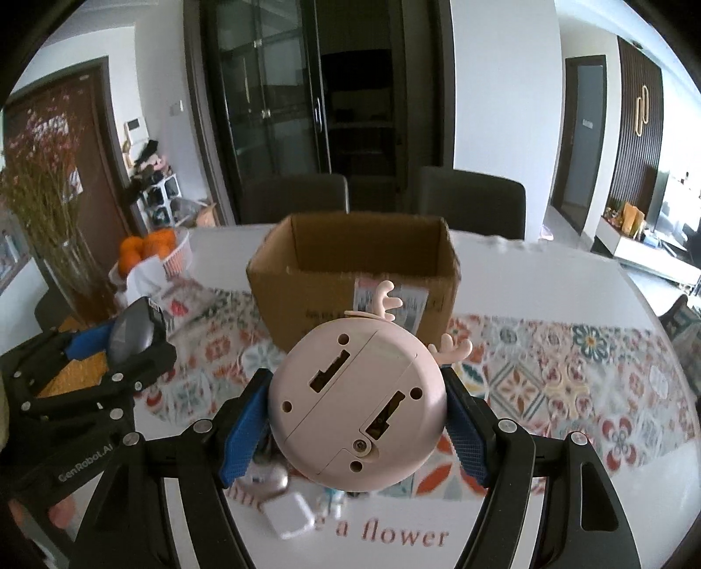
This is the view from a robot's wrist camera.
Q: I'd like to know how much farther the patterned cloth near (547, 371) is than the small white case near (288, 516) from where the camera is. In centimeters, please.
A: With the small white case near (288, 516) set to zero depth, the patterned cloth near (547, 371) sits at 12.5 centimeters.
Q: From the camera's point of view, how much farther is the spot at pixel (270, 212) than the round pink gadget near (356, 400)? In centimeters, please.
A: The front-to-back separation from the round pink gadget near (356, 400) back to the spot at pixel (270, 212) is 69.2 centimeters.
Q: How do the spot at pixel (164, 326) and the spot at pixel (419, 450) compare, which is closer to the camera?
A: Between the spot at pixel (164, 326) and the spot at pixel (419, 450), the one closer to the camera is the spot at pixel (419, 450).
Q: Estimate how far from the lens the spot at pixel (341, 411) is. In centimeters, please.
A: The spot at pixel (341, 411) has a depth from the camera of 8.9 centimeters.
